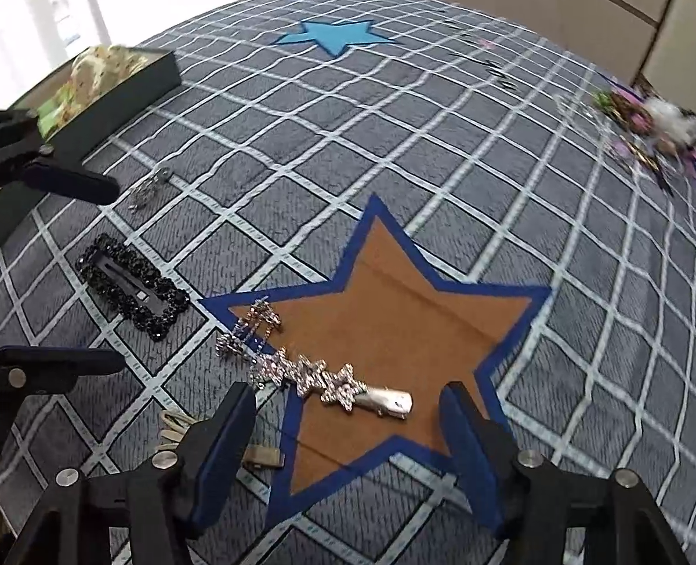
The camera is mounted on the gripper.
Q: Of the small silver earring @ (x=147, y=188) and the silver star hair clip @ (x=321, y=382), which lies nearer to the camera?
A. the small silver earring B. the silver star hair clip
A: B.
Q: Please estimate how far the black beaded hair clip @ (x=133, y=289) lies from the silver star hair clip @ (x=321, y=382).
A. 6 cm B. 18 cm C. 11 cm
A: C.
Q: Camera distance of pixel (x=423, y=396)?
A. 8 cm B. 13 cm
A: B.
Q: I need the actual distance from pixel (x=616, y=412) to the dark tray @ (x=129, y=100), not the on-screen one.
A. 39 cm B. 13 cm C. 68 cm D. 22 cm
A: A.
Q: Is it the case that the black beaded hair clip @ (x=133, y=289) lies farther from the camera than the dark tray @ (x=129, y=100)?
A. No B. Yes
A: A.
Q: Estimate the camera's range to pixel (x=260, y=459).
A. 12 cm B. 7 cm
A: A.
